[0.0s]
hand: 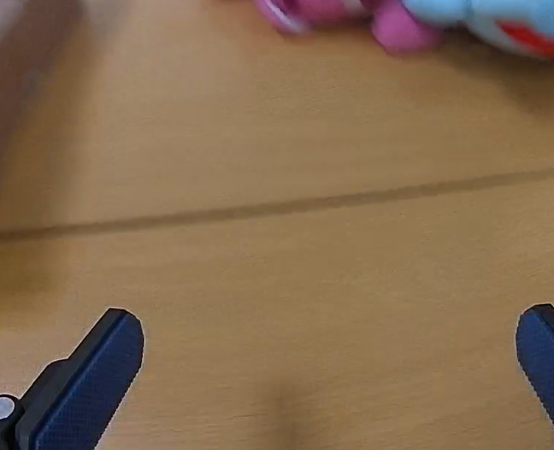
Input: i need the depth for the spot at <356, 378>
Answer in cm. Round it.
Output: 19
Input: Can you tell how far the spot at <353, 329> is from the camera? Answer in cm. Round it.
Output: 21
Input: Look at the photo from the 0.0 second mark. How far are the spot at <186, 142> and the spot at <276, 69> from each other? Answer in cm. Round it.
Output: 10
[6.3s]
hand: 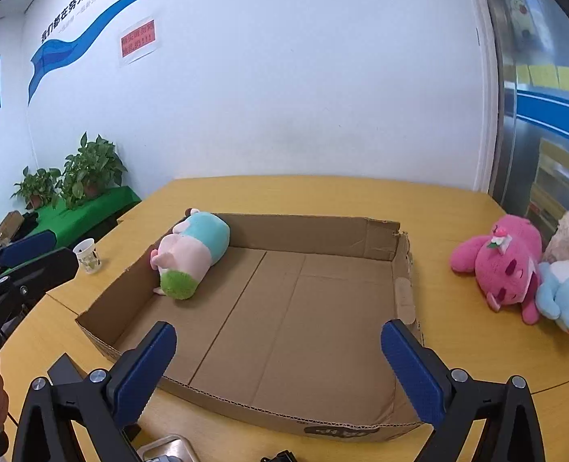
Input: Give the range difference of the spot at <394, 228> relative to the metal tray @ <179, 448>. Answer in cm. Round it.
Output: 23
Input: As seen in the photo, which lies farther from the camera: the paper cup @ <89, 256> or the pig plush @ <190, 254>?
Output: paper cup
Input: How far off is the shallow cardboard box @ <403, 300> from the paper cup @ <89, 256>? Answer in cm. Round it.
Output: 64
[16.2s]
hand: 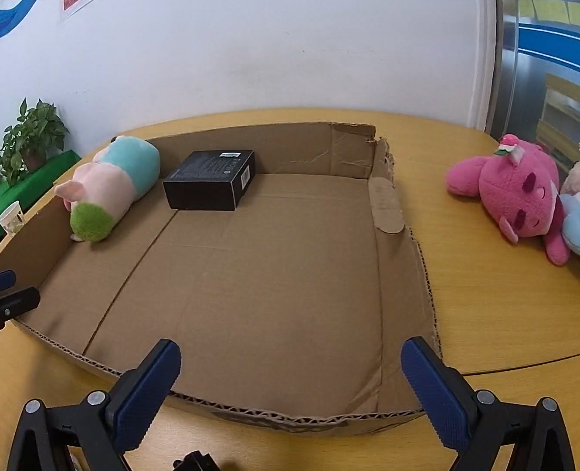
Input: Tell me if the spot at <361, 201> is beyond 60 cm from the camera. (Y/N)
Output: N
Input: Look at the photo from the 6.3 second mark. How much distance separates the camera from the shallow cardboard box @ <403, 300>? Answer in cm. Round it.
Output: 27
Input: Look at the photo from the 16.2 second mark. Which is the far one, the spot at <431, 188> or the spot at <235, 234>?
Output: spot at <431, 188>
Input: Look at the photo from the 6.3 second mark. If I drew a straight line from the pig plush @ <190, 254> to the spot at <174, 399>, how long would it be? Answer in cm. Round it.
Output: 22
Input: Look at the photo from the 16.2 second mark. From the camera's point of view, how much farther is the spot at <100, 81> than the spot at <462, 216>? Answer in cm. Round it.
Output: 41
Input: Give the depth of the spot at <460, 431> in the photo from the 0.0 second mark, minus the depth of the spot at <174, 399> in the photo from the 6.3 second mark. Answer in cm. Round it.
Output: -7
